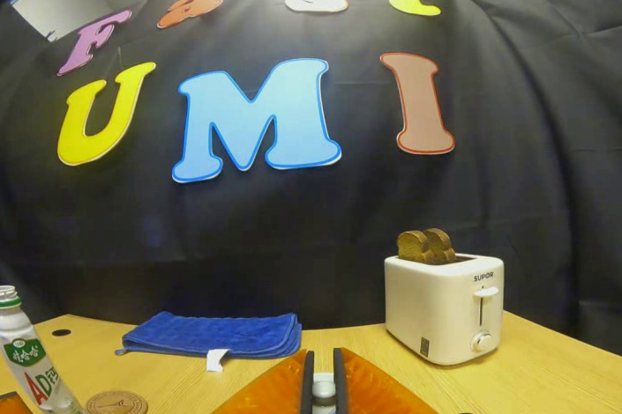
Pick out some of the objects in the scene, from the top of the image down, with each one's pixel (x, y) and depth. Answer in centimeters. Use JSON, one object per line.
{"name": "blue letter", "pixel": [289, 96], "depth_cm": 54.8}
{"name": "orange letter", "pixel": [423, 131], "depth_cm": 57.7}
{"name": "white toaster", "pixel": [450, 314], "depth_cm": 29.6}
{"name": "blue towel", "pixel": [279, 336], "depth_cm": 44.7}

